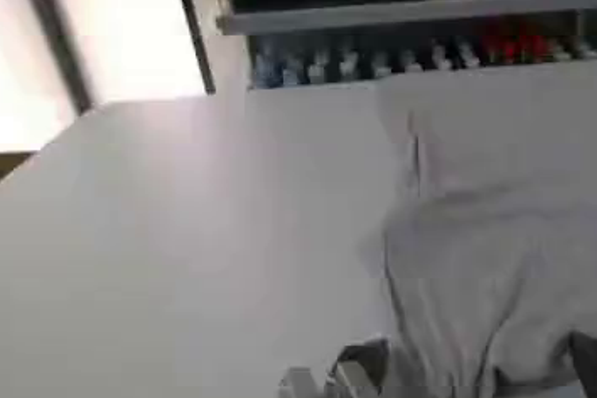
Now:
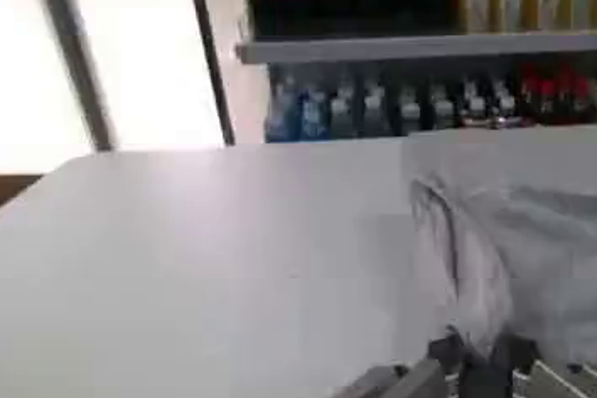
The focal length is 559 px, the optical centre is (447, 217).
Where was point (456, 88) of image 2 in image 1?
[424, 51]
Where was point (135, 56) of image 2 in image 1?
[116, 32]
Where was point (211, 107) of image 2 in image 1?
[197, 77]
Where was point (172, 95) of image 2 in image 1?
[155, 69]
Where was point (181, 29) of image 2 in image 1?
[159, 4]
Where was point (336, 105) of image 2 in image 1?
[313, 71]
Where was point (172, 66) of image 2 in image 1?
[153, 41]
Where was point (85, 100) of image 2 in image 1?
[69, 77]
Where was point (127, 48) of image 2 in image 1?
[108, 24]
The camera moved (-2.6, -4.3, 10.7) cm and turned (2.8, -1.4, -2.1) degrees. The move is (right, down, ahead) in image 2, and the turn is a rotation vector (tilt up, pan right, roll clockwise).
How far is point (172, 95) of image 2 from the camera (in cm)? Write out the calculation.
In image 1: (155, 69)
Lens distortion: small
With the camera's turn undone = (155, 69) rotated by (-2.8, 1.4, 2.1) degrees = (180, 89)
Shift in x = 180 - 172 = 8 px, too small to triangulate
Depth by eye ≈ 179.6 cm
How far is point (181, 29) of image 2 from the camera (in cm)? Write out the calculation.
In image 1: (159, 4)
Lens distortion: small
With the camera's turn undone = (159, 4) rotated by (-2.8, 1.4, 2.1) degrees = (188, 27)
Shift in x = 188 - 181 = 7 px, too small to triangulate
Depth by eye ≈ 169.5 cm
